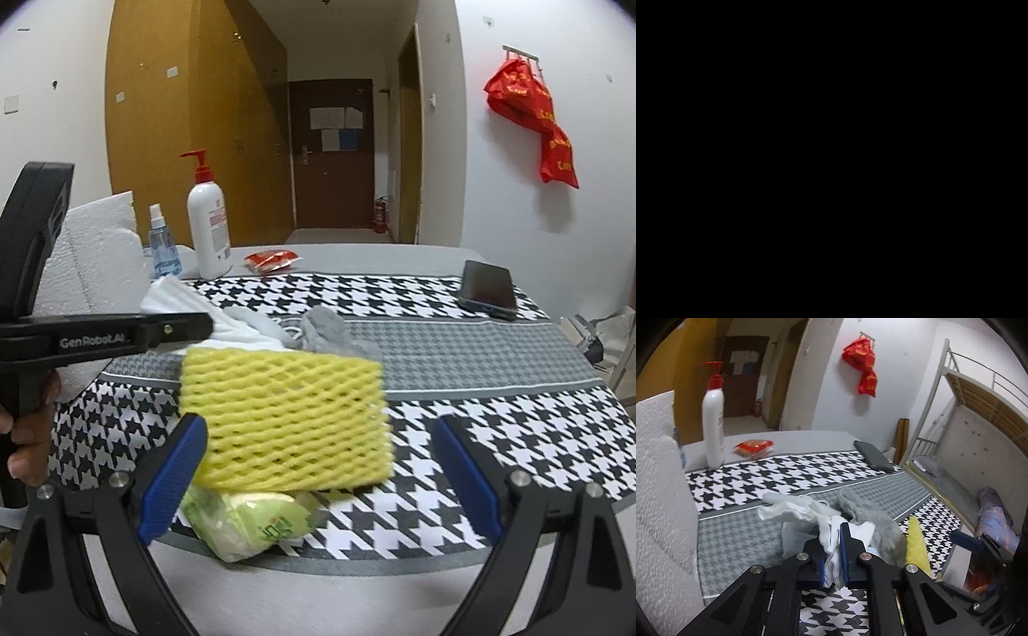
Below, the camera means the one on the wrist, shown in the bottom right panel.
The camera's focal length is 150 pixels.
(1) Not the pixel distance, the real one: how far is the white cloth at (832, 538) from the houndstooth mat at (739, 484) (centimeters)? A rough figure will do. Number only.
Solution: 19
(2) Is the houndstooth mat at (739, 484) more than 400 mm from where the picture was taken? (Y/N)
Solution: N
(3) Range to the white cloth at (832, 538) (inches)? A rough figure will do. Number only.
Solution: 4
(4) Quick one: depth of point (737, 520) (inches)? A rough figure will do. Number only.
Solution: 6
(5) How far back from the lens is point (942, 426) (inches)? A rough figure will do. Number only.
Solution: 63
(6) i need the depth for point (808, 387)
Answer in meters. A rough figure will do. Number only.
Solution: 1.22
